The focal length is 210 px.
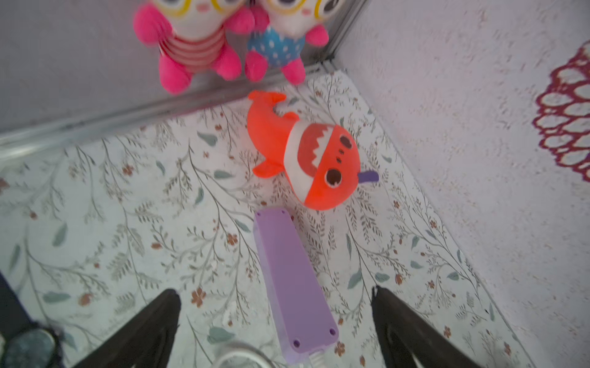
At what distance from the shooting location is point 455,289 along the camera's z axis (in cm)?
36.3

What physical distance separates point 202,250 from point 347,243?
21.7cm

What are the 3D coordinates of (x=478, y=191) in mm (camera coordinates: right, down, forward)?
(359, 15, 372)

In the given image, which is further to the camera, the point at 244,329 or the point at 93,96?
the point at 93,96

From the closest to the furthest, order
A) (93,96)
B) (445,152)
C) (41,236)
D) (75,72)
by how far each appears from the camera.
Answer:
(41,236), (75,72), (93,96), (445,152)

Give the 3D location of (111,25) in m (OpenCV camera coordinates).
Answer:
(-0.199, -0.174, 0.243)

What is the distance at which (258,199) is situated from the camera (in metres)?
0.310

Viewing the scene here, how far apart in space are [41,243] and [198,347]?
0.201 m

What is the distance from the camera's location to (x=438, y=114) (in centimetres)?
37.2

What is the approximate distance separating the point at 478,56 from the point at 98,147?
1.797ft

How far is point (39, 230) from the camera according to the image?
0.739 feet

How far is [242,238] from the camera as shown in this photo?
285mm

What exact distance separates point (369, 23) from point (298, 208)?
0.370 meters

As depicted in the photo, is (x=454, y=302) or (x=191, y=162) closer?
(x=191, y=162)

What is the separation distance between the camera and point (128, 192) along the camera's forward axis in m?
0.263

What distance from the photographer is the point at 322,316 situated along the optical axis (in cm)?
19.8

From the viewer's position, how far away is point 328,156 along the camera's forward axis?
0.837 ft

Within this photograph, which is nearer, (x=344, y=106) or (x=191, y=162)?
(x=191, y=162)

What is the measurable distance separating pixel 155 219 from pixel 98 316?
0.345 ft

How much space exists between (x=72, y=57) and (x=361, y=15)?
47.4 centimetres

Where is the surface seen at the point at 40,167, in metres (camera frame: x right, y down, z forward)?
(-0.286, -0.016, 0.244)

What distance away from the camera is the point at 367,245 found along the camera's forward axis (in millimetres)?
339

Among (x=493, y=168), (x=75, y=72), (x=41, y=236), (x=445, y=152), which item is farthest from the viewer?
(x=445, y=152)
